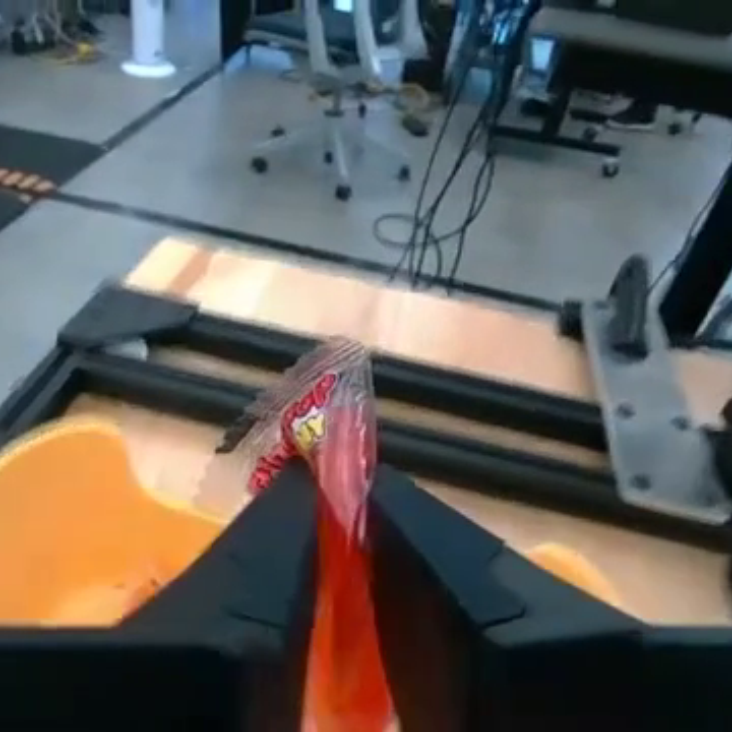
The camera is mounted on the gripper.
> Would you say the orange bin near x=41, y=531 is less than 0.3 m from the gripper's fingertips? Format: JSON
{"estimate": true}
